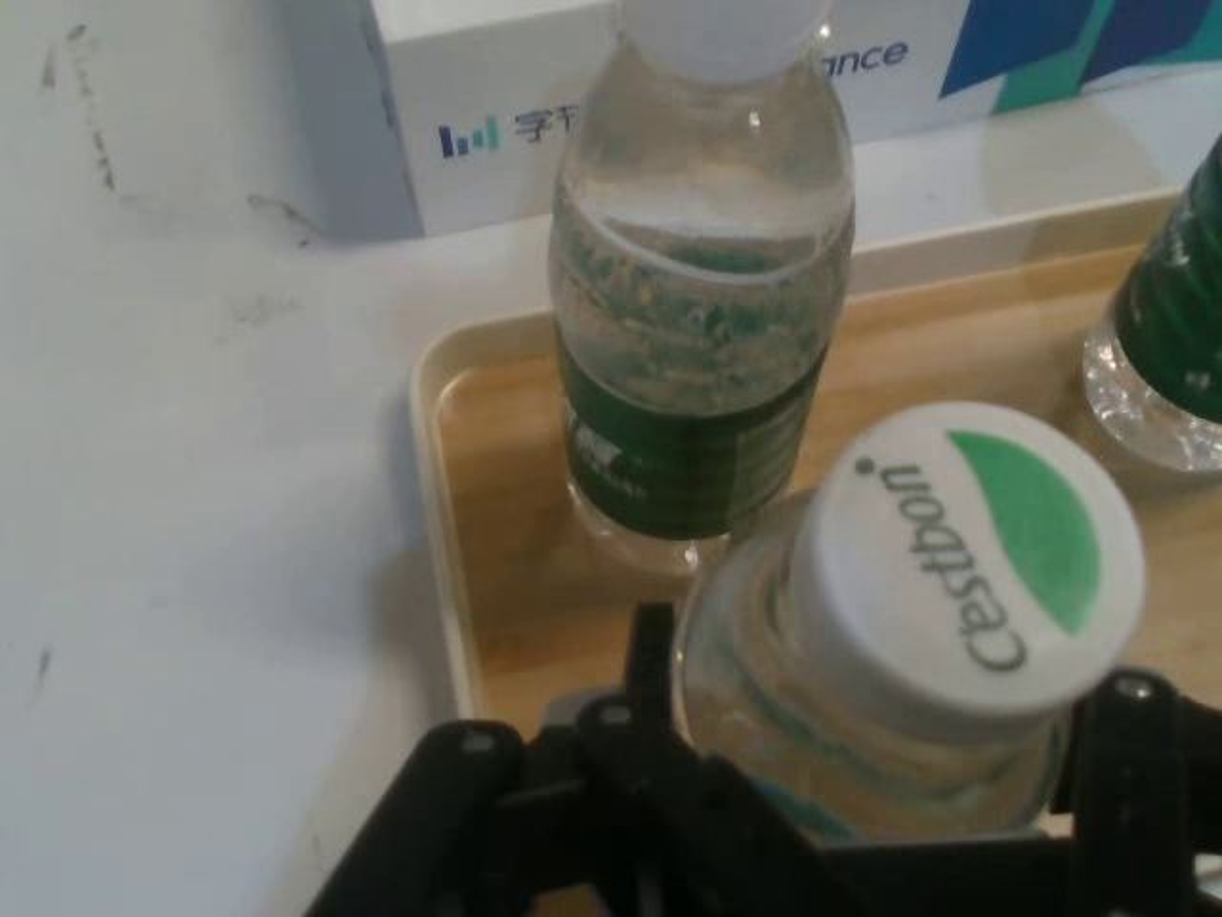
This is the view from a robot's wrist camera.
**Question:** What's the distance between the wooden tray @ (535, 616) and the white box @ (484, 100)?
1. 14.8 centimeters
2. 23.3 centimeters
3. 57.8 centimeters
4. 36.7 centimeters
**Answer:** 1.

